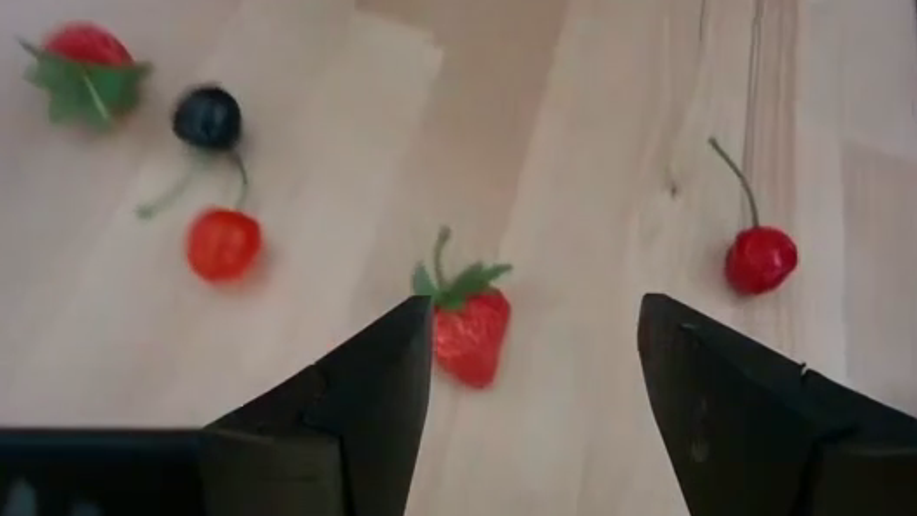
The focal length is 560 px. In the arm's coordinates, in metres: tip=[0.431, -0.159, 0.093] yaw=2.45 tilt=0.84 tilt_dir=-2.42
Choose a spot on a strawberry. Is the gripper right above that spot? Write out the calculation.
Strawberry: at (469, 329)
Where the gripper would land: (454, 406)
Gap right in the picture ~ 0.000 m
Gap up in the picture ~ 0.018 m
Picture right, in the arm's axes = (cos(yaw), sin(yaw)) = (cos(2.45), sin(2.45)) = (-0.770, 0.638)
Picture up, in the arm's axes = (-sin(yaw), cos(yaw)) = (-0.638, -0.770)
Move = gap right * picture right + gap up * picture up = 0.000 * (-0.770, 0.638) + 0.018 * (-0.638, -0.770) = (-0.011, -0.014) m
Goal = tip + move = (0.431, -0.159) + (-0.011, -0.014) = (0.420, -0.173) m
Length of the move = sqrt((-0.011)**2 + (-0.014)**2) = 0.018 m
Lined up (within 0.02 m)? 0.018 < 0.02, so yes
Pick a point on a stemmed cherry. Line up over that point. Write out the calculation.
Stemmed cherry: at (759, 256)
Where the gripper would land: (454, 406)
Gap right in the picture ~ 0.112 m
Gap up in the picture ~ 0.053 m
Picture right, in the arm's axes = (cos(yaw), sin(yaw)) = (cos(2.45), sin(2.45)) = (-0.770, 0.638)
Picture up, in the arm's axes = (-sin(yaw), cos(yaw)) = (-0.638, -0.770)
Move = gap right * picture right + gap up * picture up = 0.112 * (-0.770, 0.638) + 0.053 * (-0.638, -0.770) = (-0.120, 0.031) m
Goal = tip + move = (0.431, -0.159) + (-0.120, 0.031) = (0.311, -0.128) m
Length of the move = sqrt((-0.120)**2 + 0.031**2) = 0.124 m
Lined up before moving (within 0.02 m)? 0.124 >= 0.02, so no
